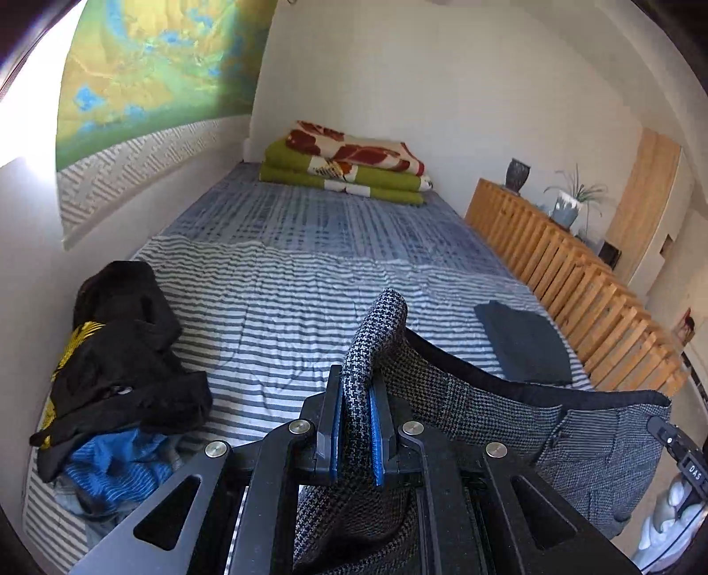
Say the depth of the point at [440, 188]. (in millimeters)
around 1682mm

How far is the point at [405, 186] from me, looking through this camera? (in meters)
around 1.253m

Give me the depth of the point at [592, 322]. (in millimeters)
around 609mm

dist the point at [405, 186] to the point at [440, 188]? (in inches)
around 22.4in

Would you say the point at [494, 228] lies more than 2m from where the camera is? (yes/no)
no

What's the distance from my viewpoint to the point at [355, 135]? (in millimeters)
around 1425mm

